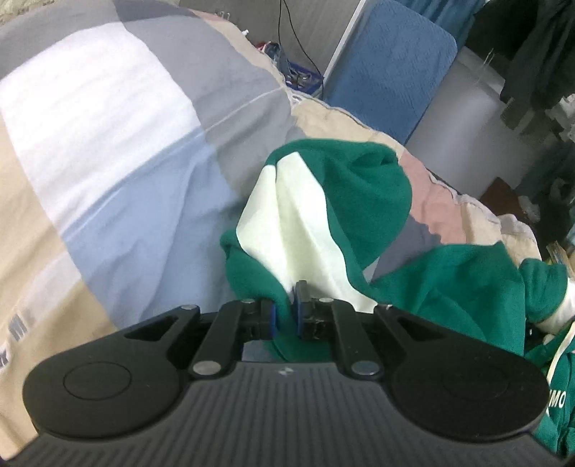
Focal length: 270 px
When you look at this picture and think about how far things are from the camera, which would you say is nearer, pixel (178, 341) or pixel (127, 301)? Reply in plain English.
Answer: Pixel (178, 341) is closest.
When you look at this picture and think about how far things are from the camera, which would you say is nearer, pixel (482, 74) or pixel (121, 61)? Reply in plain English.
Answer: Pixel (121, 61) is closest.
When you look at this picture and think about how far things are from the camera, which would you say is nearer, pixel (311, 38) or pixel (448, 224)? Reply in plain English.
Answer: Pixel (448, 224) is closest.
Pixel (93, 187) is how far from the camera, in millimeters? Reply in plain English.
Answer: The depth is 161 millimetres.
How distant is pixel (178, 341) from pixel (448, 224), in millimeters? Reply in plain English.
Answer: I'd say 394 millimetres.
how far between pixel (482, 74) and pixel (311, 38)
Answer in millimeters. Reply in plain English.
Answer: 1393 millimetres
